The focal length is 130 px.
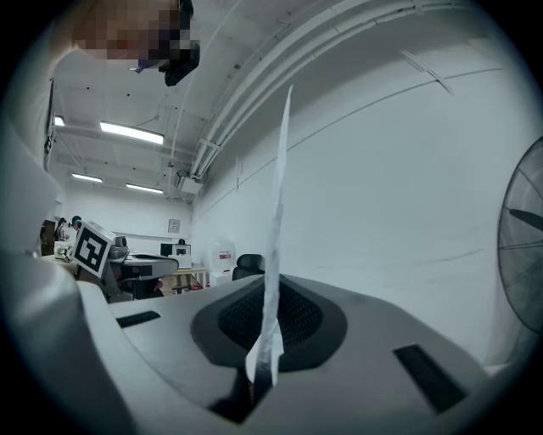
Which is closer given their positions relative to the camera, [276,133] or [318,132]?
[318,132]

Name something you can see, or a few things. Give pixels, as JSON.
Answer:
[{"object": "paper", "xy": [277, 196]}]

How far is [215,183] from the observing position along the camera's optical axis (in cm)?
301.9

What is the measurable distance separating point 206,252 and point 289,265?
2702 millimetres

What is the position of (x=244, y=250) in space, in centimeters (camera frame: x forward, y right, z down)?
(162.0, -36.8, 46.7)

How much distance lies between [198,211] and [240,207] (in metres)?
3.233

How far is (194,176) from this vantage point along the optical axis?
9.479 ft

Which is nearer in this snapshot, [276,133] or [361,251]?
[361,251]

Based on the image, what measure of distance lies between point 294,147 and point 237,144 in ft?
5.303

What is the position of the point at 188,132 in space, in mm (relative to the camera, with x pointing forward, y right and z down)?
(2486, -2044, -1974)

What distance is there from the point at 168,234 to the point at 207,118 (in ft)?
16.564

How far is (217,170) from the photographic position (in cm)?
309.5

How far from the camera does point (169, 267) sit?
7.59 inches

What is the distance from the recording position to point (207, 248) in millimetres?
2959

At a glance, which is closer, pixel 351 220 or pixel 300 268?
pixel 351 220

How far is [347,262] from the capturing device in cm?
71.8

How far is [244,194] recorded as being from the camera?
1801mm

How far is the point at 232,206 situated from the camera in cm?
209.0
